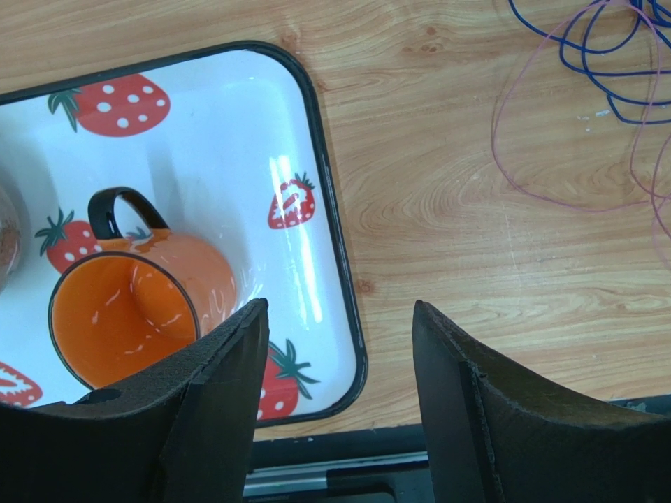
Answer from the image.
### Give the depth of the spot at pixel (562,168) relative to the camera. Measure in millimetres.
305 mm.

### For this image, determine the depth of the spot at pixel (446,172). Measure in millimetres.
311 mm.

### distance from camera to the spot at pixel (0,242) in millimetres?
285 mm.

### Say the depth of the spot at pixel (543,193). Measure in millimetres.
310 mm.

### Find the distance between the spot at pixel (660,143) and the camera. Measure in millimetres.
298 mm.

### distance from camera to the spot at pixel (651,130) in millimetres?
297 mm.

